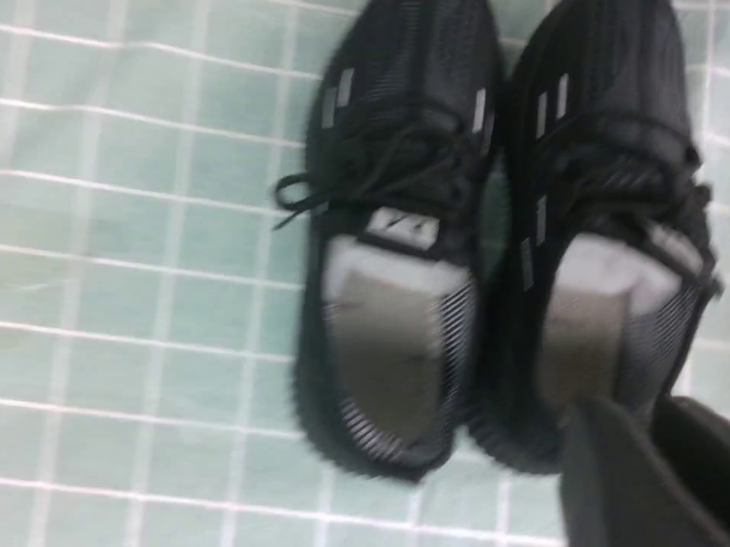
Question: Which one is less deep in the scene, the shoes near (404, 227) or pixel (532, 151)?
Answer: the shoes near (404, 227)

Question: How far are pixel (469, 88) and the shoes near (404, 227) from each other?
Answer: ~9.0cm

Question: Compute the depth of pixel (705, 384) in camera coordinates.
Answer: ~38.2cm

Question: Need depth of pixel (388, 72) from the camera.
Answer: ~33.5cm

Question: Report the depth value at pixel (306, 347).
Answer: ~31.5cm

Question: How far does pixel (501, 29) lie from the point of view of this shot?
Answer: ~40.4cm

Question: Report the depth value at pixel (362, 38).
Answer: ~35.6cm

